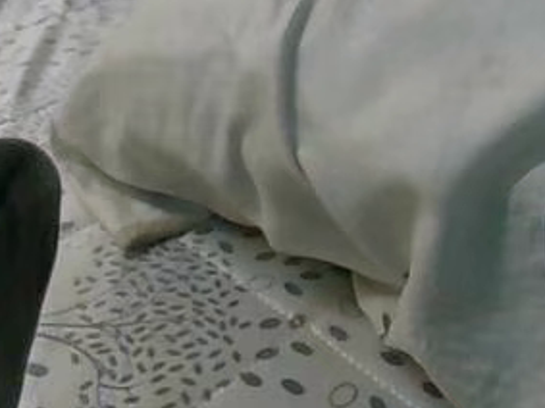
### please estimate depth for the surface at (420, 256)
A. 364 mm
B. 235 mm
B. 235 mm

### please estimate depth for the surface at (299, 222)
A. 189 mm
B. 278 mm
B. 278 mm

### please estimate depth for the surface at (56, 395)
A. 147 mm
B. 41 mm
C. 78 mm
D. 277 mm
D. 277 mm

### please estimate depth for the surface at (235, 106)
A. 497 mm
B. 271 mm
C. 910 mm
B. 271 mm

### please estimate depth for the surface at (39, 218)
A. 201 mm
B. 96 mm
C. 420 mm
B. 96 mm

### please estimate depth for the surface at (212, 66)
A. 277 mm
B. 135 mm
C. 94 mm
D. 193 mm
A. 277 mm

